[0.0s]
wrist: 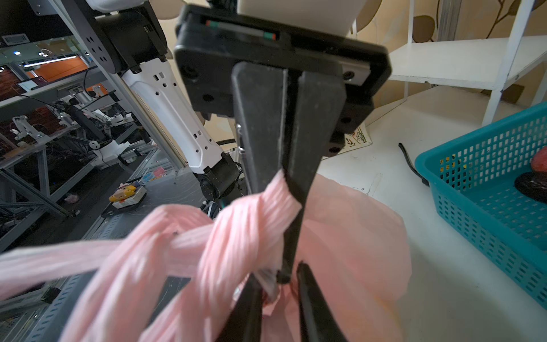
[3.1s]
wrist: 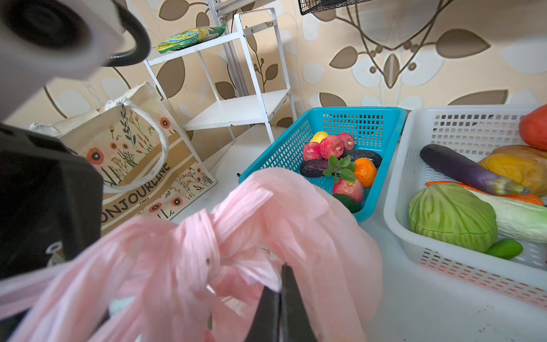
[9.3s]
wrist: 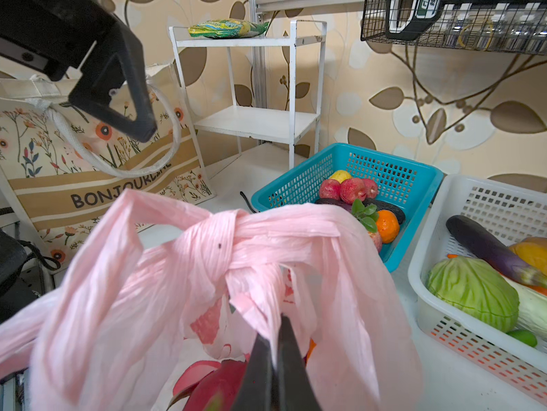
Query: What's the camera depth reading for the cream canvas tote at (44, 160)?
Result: 373 millimeters
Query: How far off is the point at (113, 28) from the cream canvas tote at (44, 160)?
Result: 338 millimeters
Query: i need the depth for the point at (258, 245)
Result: 99 millimeters
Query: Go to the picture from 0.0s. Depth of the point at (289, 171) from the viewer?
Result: 79 millimeters
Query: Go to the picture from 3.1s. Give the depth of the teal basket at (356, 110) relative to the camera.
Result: 513 millimeters
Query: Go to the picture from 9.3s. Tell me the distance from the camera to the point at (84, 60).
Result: 173 millimeters
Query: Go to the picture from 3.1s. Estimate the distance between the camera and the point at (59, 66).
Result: 79 millimeters
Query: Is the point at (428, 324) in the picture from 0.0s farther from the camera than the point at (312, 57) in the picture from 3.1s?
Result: No
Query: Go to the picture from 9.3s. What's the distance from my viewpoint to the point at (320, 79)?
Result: 590 millimeters
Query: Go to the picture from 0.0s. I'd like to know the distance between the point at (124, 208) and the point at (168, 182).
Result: 158 millimeters
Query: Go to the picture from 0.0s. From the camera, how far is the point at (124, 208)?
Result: 667 millimeters
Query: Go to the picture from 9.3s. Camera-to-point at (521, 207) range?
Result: 425 millimeters
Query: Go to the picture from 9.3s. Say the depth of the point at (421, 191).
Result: 504 millimeters
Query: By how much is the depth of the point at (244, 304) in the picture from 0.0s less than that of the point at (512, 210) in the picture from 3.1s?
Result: 189 millimeters
